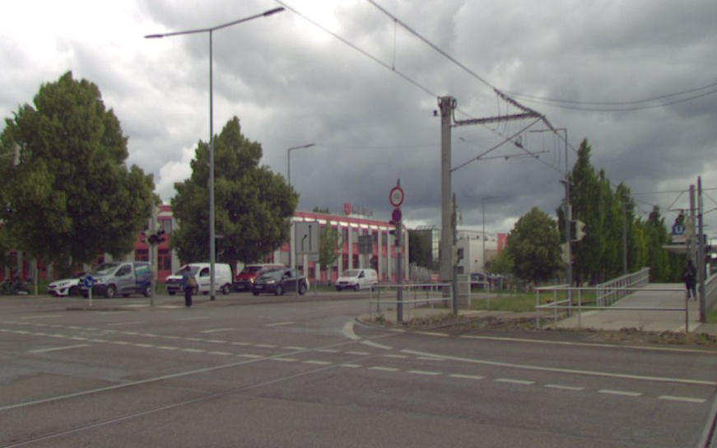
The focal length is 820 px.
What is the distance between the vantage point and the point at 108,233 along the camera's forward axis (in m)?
45.8

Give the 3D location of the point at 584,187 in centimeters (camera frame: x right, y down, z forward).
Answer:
(1557, -243, 5876)

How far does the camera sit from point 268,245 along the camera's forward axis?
193 ft

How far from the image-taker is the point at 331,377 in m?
14.0

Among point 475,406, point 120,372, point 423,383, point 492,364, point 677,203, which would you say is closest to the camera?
point 475,406

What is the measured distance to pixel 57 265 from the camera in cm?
4822

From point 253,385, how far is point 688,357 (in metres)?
9.17

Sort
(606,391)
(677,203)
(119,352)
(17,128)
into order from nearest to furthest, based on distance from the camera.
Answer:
(606,391) < (119,352) < (17,128) < (677,203)

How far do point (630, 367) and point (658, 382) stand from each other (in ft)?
7.05

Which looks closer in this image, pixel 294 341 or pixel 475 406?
pixel 475 406

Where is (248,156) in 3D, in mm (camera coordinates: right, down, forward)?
(-8492, -4988, 62367)

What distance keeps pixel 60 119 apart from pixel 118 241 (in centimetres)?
764

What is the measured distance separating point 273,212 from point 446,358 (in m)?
43.8

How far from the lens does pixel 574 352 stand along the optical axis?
18.5 meters

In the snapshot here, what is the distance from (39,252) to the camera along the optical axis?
46.2 m

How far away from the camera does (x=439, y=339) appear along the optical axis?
23428mm

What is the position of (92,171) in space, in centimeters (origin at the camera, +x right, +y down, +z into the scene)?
(-1552, -297, 4688)

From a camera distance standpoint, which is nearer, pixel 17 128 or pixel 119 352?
pixel 119 352

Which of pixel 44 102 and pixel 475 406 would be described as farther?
pixel 44 102

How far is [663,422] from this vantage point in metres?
9.62

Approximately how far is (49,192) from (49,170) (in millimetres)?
1217

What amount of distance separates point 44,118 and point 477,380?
39760 mm

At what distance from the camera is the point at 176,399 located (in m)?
11.4
